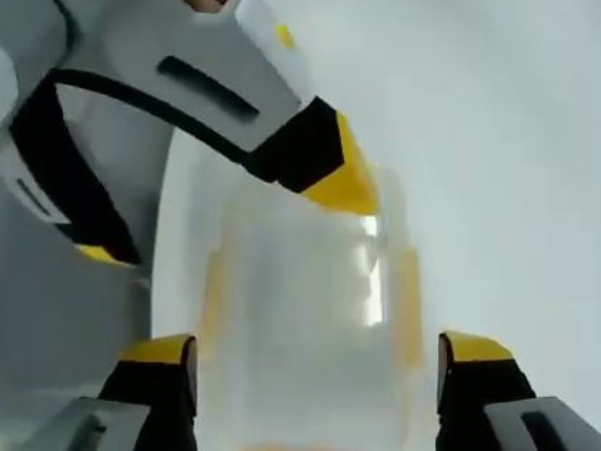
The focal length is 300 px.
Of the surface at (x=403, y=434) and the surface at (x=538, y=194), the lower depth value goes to the surface at (x=403, y=434).
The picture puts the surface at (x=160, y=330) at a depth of 0.251 metres.
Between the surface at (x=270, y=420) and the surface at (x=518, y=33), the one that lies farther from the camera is the surface at (x=518, y=33).
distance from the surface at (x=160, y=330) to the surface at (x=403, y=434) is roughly 0.223 metres
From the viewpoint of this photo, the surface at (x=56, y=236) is 0.213 metres away.
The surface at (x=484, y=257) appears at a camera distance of 0.204 metres.
